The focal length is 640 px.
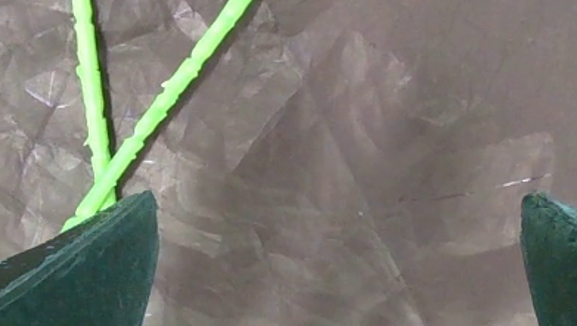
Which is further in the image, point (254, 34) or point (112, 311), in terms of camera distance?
point (254, 34)

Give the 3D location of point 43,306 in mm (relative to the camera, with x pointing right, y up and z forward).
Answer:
(-35, -21, 96)

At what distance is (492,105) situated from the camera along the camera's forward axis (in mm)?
195

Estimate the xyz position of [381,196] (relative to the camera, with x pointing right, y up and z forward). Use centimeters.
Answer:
(2.9, -1.0, 19.2)

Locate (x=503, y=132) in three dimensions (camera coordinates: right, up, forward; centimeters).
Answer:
(6.8, 1.0, 19.5)

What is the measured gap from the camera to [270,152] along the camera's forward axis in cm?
18.8

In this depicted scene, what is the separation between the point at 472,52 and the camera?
19.4 cm

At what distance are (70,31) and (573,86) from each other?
15.3cm

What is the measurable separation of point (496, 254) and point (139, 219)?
0.376 feet

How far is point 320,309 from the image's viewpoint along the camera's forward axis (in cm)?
19.3

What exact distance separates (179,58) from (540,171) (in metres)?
0.117

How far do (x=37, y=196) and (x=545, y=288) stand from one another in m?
0.134

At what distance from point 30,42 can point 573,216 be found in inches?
5.71

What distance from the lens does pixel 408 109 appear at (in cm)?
19.2

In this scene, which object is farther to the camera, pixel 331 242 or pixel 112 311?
pixel 331 242

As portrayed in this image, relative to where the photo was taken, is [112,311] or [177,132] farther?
[177,132]

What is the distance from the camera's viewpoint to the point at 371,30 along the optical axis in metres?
0.189

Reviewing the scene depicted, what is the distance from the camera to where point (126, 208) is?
0.436 ft

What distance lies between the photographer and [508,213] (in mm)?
197

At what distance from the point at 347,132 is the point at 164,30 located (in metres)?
0.060

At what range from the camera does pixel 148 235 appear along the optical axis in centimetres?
14.5
